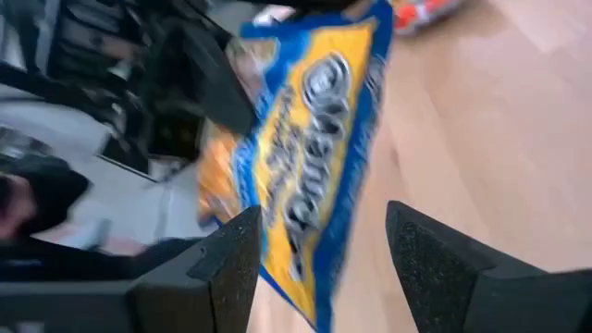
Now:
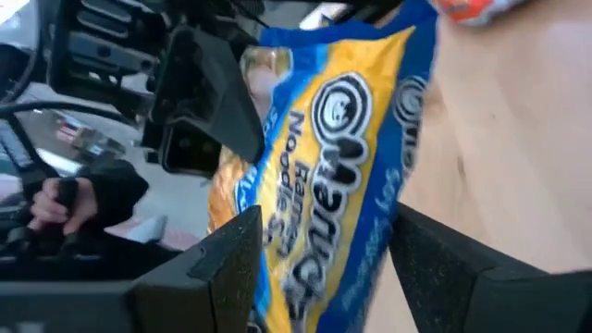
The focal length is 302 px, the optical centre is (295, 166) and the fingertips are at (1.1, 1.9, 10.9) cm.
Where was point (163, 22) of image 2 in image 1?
[134, 20]
